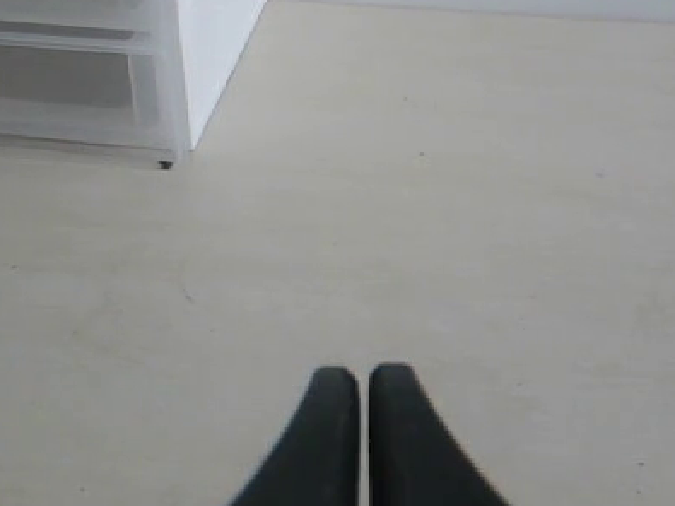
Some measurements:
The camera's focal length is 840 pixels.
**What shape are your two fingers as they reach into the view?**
They are long and taper toward blunt, slightly rounded tips.

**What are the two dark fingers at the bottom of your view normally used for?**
They are normally used for gripping and picking up objects.

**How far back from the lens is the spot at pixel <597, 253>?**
Around 0.431 m.

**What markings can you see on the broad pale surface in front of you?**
It has small dark specks and faint smudges scattered across it.

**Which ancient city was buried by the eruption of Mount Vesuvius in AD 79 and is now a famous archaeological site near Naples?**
Pompeii

